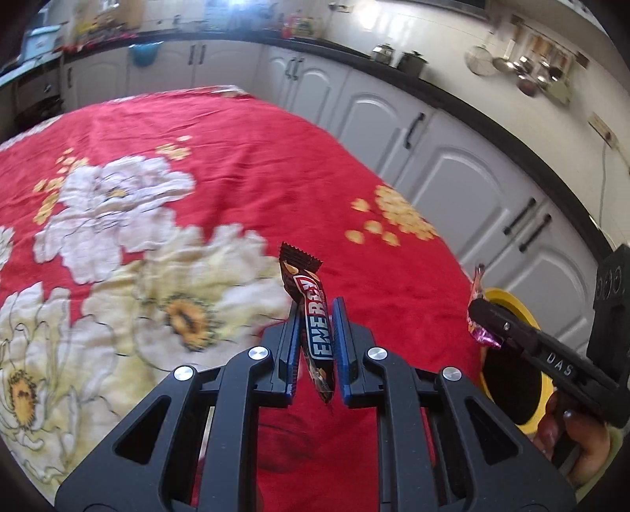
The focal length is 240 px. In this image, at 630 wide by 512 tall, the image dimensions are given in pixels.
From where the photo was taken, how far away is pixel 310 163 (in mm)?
290

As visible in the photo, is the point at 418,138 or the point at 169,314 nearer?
the point at 169,314

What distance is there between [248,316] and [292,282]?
5.1cm

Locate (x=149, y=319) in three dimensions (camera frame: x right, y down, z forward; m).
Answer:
(-0.099, 0.041, 0.117)

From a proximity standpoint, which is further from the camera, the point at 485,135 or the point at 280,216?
the point at 485,135

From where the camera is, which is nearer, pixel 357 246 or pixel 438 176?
pixel 357 246

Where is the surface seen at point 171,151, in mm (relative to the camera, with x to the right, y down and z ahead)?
(-168, -117, 230)

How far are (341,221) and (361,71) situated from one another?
78.3 cm

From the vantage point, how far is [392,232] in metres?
0.24

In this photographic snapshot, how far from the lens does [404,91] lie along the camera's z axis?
0.60 metres

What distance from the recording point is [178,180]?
201mm

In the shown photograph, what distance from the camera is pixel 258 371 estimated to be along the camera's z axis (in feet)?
0.23

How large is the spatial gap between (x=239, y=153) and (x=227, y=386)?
0.26m

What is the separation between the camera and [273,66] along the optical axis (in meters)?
1.09

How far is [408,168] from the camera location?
0.69m

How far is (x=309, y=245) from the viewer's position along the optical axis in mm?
200

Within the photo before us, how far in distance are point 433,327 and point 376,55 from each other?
49.22 inches

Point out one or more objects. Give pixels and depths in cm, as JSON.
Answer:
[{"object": "red flowered tablecloth", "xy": [236, 166], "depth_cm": 24.2}]
